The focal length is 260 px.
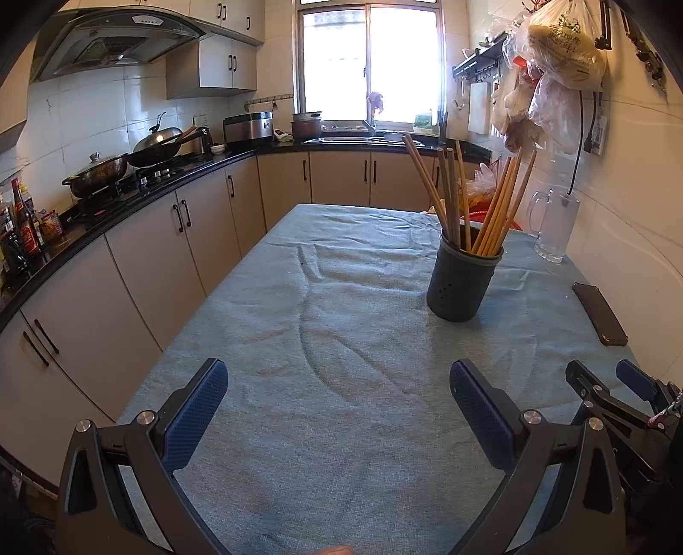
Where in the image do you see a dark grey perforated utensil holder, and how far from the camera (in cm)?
(461, 282), 28.2 cm

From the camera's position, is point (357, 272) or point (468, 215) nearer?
point (468, 215)

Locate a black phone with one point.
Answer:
(600, 314)

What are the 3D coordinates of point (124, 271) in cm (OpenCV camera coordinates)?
(-75.9, -4.7, 69.5)

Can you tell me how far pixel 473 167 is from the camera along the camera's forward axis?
1.277 metres

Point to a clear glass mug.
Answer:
(553, 226)

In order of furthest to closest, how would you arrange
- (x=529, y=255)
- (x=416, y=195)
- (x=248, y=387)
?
(x=416, y=195), (x=529, y=255), (x=248, y=387)

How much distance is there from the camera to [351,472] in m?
0.173

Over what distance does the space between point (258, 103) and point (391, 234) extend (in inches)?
79.37

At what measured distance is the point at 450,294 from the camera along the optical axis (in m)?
0.298

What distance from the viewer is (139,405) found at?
7.84 inches

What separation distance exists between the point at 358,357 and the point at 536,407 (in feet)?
0.699

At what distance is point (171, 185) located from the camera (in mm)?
865

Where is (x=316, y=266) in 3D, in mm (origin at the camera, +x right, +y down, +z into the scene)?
(-37, -30, 419)

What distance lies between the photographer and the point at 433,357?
10.72 inches

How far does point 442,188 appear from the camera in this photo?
1406mm

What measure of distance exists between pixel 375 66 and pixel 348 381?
2.206 m

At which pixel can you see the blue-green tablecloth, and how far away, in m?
(325, 325), 0.313 m

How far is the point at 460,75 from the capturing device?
4.058ft

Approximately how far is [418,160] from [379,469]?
1.000 ft

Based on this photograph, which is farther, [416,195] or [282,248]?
[416,195]
